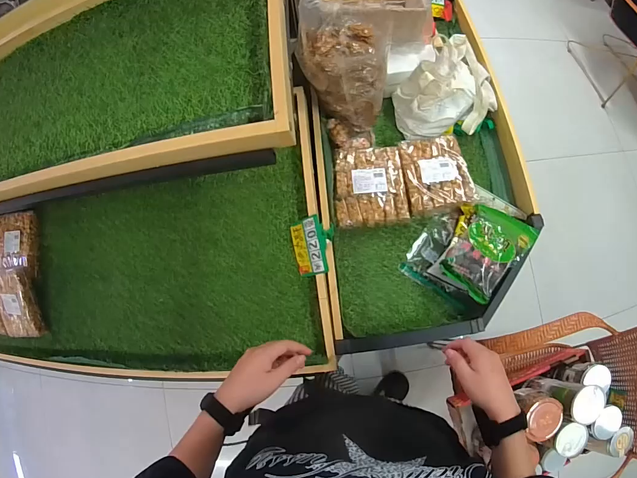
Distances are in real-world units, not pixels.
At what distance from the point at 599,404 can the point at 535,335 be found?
241 mm

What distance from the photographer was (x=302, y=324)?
798 millimetres

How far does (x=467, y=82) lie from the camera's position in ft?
2.847

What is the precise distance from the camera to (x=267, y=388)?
438 millimetres

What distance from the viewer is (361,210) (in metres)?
0.852

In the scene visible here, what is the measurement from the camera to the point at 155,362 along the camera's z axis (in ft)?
2.536

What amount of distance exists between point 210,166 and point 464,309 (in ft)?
2.122

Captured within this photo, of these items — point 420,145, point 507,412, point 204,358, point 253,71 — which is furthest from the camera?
point 420,145

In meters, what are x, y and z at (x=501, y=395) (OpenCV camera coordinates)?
(0.227, 0.206, 0.406)

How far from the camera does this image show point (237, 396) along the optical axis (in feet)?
1.377

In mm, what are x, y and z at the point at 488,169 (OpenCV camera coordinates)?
(454, -181, 914)

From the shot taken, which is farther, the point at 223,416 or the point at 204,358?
the point at 204,358

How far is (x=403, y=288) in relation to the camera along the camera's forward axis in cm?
85.3

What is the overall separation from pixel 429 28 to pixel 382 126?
0.317 meters

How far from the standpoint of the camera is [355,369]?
1370mm

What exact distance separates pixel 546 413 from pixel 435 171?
0.613 meters

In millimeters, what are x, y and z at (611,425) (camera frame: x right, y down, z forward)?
(651, 457, 579)

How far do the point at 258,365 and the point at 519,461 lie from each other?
0.353 metres

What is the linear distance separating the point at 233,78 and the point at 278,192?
39.3cm

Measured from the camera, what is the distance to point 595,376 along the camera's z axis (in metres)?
0.644

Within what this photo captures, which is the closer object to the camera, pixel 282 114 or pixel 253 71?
pixel 282 114

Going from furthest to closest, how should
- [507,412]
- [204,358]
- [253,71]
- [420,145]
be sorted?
[420,145] → [204,358] → [253,71] → [507,412]
